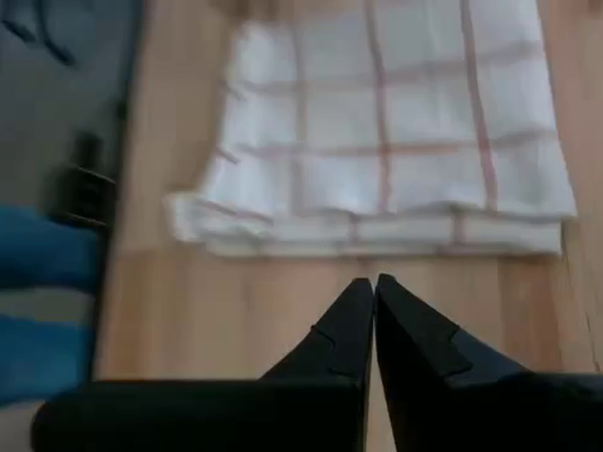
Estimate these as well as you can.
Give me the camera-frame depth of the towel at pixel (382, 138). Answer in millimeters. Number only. 290
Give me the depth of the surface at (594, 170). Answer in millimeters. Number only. 224
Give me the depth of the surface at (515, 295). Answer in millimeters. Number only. 227
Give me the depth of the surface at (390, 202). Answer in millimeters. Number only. 275
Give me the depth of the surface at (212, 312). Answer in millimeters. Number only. 316
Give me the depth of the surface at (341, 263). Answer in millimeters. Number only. 280
